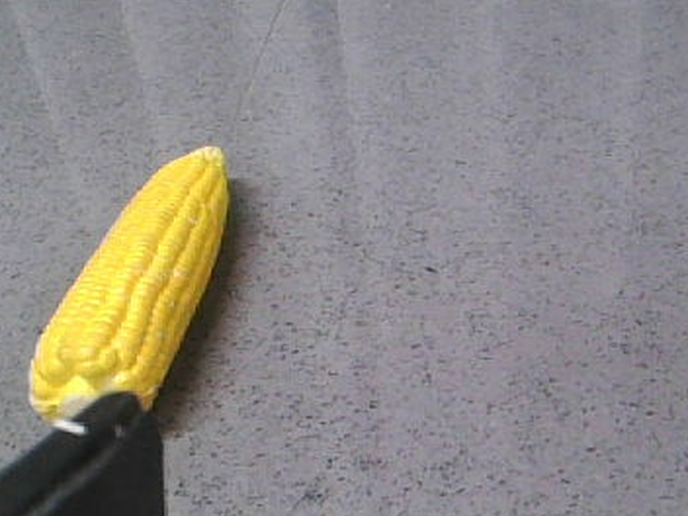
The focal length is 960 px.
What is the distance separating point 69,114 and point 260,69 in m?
0.12

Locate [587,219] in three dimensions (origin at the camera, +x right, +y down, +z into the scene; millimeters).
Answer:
(122, -19, 474)

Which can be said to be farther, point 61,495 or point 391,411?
point 391,411

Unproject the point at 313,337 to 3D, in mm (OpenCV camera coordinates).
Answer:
(-13, 34, 427)

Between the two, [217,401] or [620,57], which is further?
[620,57]

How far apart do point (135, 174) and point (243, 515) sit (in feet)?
0.81

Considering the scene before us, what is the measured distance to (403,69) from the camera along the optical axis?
2.045 feet

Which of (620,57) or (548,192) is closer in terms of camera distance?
(548,192)

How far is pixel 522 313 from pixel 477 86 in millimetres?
216

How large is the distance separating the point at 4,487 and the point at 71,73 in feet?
1.97

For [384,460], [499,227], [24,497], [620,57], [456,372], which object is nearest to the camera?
[24,497]

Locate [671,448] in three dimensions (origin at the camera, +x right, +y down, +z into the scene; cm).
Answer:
(12.3, 7.2, 35.7)

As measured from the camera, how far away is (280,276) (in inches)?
18.23

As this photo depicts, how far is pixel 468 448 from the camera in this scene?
0.37 meters

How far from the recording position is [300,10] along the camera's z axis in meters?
0.71

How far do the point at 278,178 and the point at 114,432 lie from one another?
1.415ft

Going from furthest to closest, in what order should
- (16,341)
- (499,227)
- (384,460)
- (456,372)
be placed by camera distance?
1. (499,227)
2. (16,341)
3. (456,372)
4. (384,460)

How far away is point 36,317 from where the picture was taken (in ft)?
1.50

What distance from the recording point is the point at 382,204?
1.647ft

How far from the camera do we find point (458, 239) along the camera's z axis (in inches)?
18.56

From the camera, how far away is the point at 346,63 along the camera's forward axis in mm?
635

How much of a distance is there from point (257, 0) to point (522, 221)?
0.34 metres

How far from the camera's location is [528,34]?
2.124 feet
